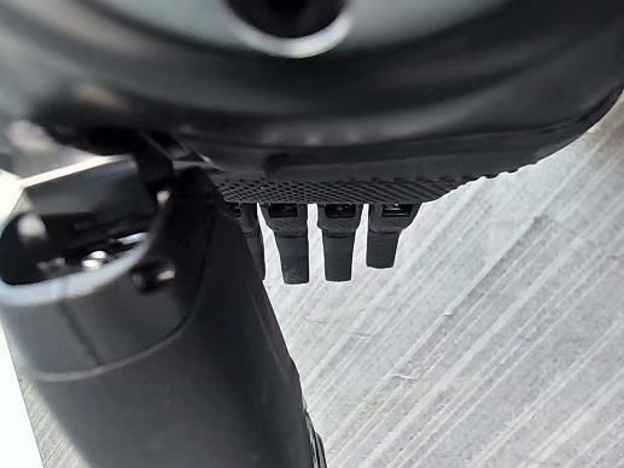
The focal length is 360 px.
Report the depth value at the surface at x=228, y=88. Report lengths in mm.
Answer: 55 millimetres.
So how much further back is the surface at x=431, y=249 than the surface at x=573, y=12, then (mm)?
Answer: 521 millimetres.
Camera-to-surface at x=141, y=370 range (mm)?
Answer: 57 millimetres.
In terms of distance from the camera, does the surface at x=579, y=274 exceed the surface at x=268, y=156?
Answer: Yes.
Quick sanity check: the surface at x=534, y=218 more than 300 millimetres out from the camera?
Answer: Yes.
